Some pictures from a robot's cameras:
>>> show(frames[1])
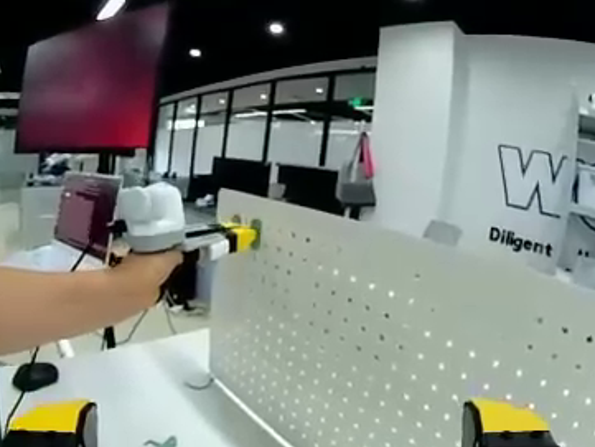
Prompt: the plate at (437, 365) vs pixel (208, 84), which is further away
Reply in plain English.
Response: Looking at the plate at (437, 365) and pixel (208, 84), the one further back is pixel (208, 84).

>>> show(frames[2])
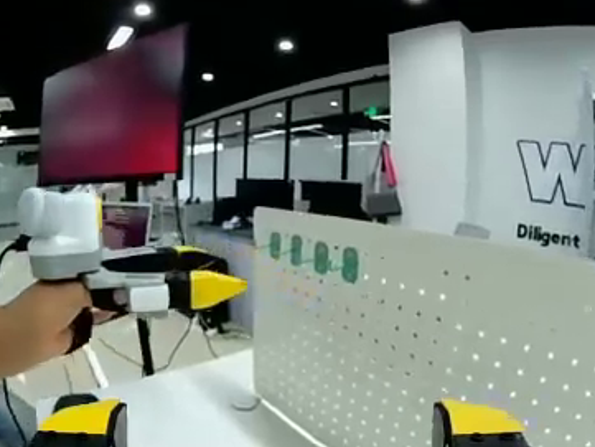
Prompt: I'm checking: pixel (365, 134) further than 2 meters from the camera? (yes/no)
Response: Yes

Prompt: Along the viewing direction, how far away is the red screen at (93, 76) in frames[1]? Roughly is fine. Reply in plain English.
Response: From the lens, the red screen at (93, 76) in frames[1] is about 0.7 meters away.

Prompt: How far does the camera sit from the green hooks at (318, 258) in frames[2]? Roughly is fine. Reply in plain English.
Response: From the lens, the green hooks at (318, 258) in frames[2] is about 0.5 meters away.

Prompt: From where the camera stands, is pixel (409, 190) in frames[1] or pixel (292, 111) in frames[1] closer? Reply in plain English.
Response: Between pixel (409, 190) in frames[1] and pixel (292, 111) in frames[1], the one more in the foreground is pixel (409, 190) in frames[1].

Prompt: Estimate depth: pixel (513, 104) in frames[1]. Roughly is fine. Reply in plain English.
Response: Looking through the camera, pixel (513, 104) in frames[1] is about 2.2 meters away.

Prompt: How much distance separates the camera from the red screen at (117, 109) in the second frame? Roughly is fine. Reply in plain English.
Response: The red screen at (117, 109) in the second frame is at a depth of 0.7 meters.

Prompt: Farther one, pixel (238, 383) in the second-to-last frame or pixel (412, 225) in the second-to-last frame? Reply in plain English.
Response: Measured from the camera, the farther of pixel (238, 383) in the second-to-last frame and pixel (412, 225) in the second-to-last frame is pixel (412, 225) in the second-to-last frame.

